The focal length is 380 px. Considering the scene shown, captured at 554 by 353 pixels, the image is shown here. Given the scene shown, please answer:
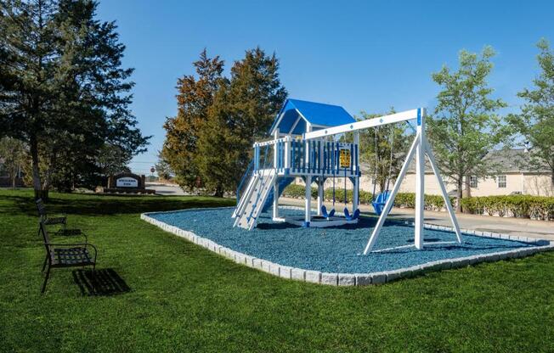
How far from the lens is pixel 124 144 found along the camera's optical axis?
21844 millimetres

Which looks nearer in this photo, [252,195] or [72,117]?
[252,195]

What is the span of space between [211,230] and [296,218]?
13.4ft

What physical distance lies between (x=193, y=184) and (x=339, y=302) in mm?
30516

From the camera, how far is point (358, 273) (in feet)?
20.6

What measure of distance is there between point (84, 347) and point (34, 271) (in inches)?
140

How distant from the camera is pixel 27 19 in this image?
60.2 feet

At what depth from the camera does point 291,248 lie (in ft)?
29.3

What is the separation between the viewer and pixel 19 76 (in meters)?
16.7

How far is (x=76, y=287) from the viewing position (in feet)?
18.8

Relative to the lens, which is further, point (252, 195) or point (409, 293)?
point (252, 195)

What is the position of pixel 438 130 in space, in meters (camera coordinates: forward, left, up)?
(22.20, -9.36, 2.68)

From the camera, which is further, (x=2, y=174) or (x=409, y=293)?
(x=2, y=174)

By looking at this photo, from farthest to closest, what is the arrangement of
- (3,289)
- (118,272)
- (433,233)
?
(433,233) > (118,272) > (3,289)

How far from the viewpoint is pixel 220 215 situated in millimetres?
16438

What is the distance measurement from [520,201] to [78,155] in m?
29.1

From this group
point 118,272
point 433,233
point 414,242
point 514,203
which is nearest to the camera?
point 118,272

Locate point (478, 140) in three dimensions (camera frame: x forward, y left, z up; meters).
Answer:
(21.09, -11.09, 1.98)

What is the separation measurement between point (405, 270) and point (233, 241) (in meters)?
4.62

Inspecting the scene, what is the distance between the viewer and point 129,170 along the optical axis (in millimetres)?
59938

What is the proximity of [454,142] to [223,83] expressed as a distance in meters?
18.7

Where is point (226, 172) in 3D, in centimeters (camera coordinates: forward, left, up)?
(2888, 380, 29)

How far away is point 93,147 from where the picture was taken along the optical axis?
61.3ft
